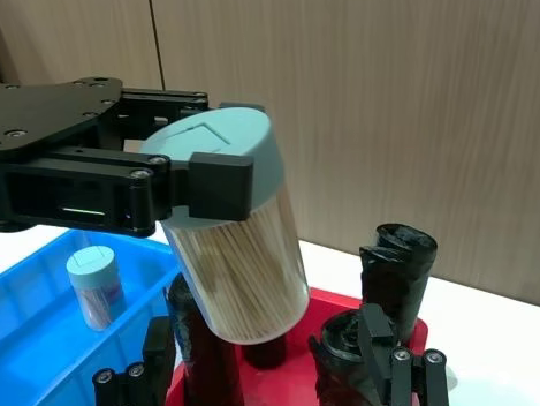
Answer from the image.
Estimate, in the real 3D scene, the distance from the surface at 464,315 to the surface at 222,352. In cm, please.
about 31.0 centimeters
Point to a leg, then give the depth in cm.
leg not visible
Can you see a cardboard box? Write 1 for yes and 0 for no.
0
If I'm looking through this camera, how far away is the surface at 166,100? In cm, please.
about 18.3 centimeters
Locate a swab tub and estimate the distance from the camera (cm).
236,263, 15.7 centimeters
